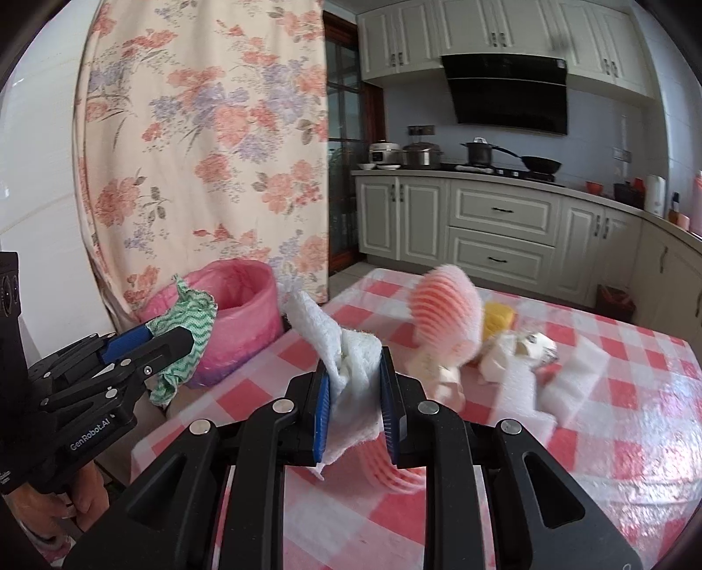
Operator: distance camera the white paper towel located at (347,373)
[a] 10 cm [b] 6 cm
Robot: [a] 10 cm
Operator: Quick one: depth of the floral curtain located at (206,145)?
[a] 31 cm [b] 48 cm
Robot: [b] 48 cm
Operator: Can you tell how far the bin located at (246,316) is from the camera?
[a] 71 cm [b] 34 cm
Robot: [b] 34 cm
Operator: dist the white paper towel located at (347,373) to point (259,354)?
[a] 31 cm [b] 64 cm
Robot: [a] 31 cm
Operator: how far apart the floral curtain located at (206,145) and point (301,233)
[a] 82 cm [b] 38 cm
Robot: [b] 38 cm
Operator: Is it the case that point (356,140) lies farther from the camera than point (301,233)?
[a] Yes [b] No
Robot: [a] Yes
